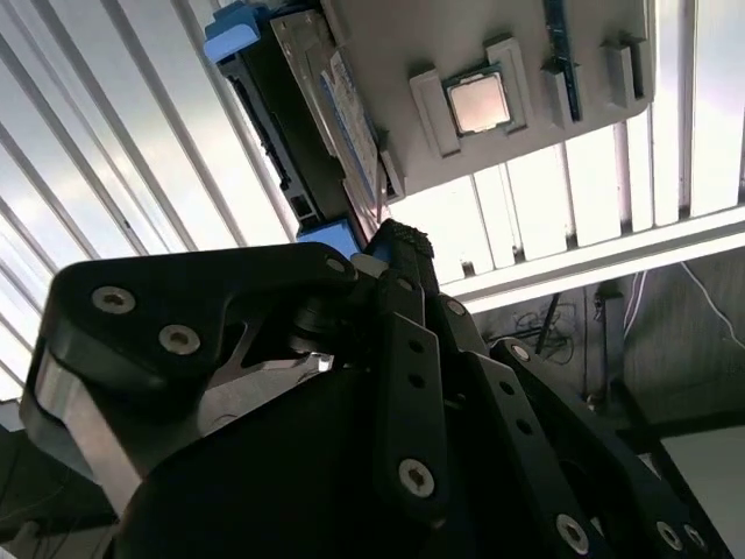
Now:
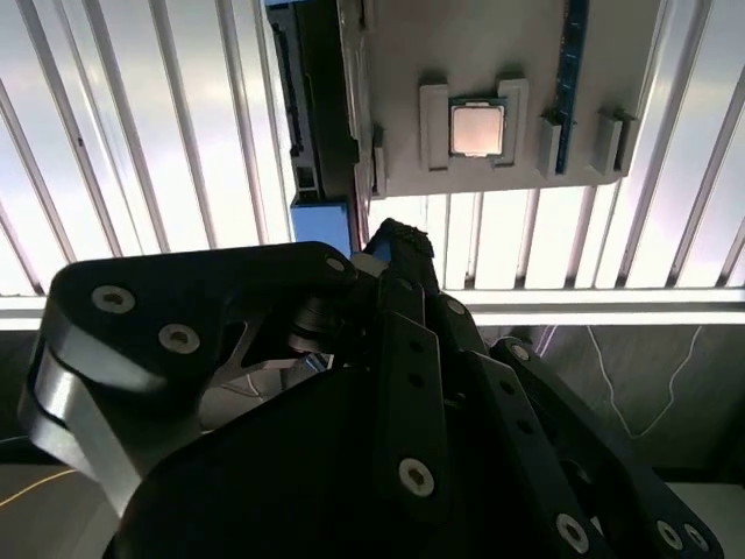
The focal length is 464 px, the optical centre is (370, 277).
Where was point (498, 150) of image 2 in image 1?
[507, 117]
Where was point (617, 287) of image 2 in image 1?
[681, 219]
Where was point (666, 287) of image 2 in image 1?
[739, 204]
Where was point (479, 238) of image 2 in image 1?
[515, 209]
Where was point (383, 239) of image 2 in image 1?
[383, 240]
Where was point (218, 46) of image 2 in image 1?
[216, 106]
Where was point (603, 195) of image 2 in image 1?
[636, 128]
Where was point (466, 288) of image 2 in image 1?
[517, 262]
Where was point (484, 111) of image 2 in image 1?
[480, 82]
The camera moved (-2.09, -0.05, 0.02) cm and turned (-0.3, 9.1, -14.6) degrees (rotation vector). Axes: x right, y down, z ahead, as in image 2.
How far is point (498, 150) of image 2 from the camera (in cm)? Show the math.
Same point in image 1: (507, 117)
Lens distortion: small
With the camera's turn undone = (507, 117) rotated by (0.3, -9.1, 14.6) degrees = (465, 150)
Parallax in x = 465 - 498 = -33 px
Pixels from centre = 465 - 370 = 95 px
Depth = (focal length × move right - pixels from centre × move ahead) / parallax = (464 × (-2.09) - 95 × 0.02) / (-33) = (-969.76 - 1.9) / (-33) = -971.66 / (-33) = 29.4 cm
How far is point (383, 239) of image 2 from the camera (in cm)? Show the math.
Same point in image 1: (383, 240)
Lens distortion: small
With the camera's turn undone = (383, 240) rotated by (0.3, -9.1, 14.6) degrees = (319, 232)
Parallax in x = 319 - 383 = -64 px
Pixels from centre = 319 - 370 = -51 px
Depth = (focal length × move right - pixels from centre × move ahead) / parallax = (464 × (-2.09) - (-51) × 0.02) / (-64) = (-969.76 - (-1.02)) / (-64) = -968.74 / (-64) = 15.1 cm
